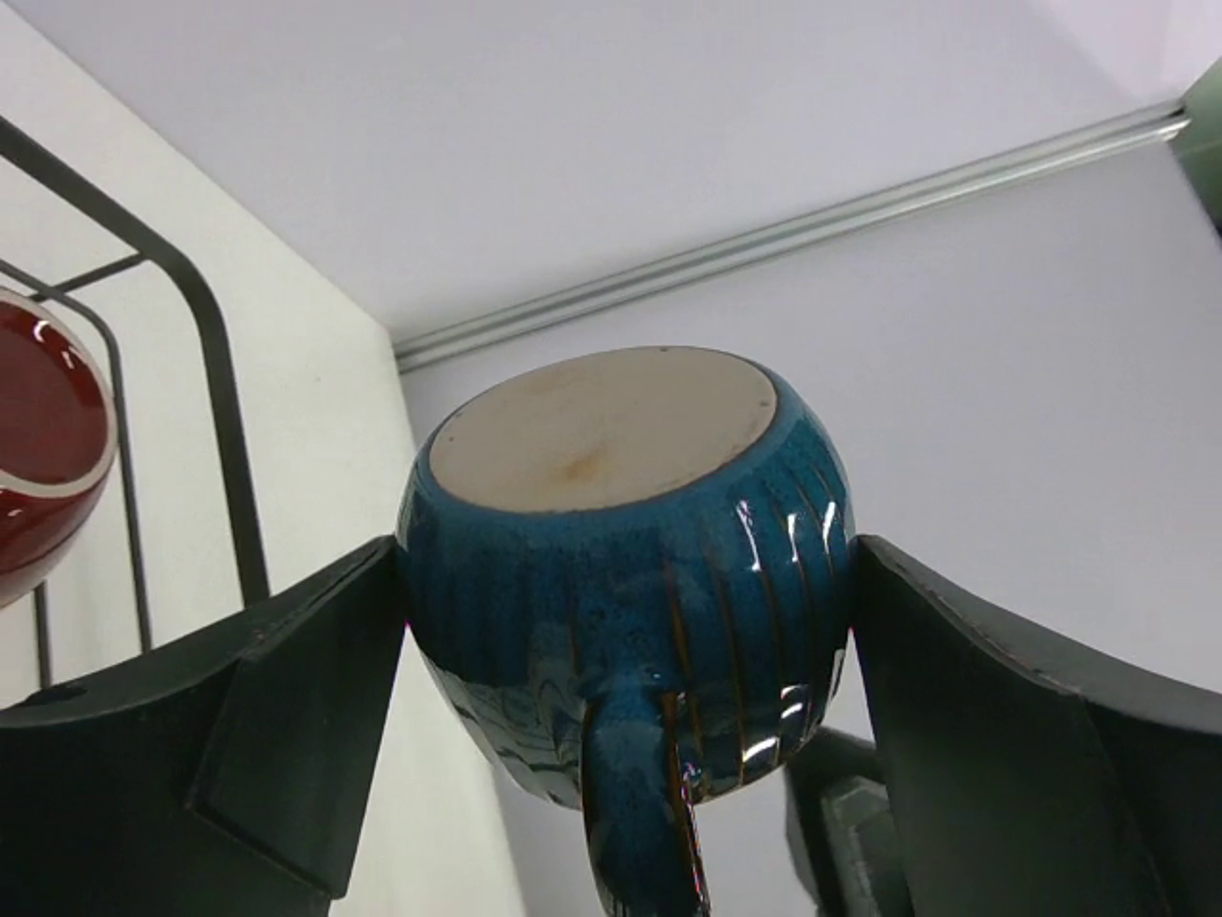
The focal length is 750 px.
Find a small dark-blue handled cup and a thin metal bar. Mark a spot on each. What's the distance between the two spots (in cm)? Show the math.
Small dark-blue handled cup: pixel (625, 524), depth ≈ 10.6 cm
Thin metal bar: pixel (1159, 123), depth ≈ 84.1 cm
Gap in the image plane ≈ 72.9 cm
Depth gap = 84.1 - 10.6 = 73.5 cm
Distance = √(gap in the image plane² + depth gap²) = √(72.9² + 73.5²) = 103.5 cm
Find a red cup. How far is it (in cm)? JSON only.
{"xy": [58, 405], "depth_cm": 19.3}
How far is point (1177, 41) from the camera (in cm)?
72.9
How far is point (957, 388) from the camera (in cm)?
82.3
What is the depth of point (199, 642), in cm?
9.2
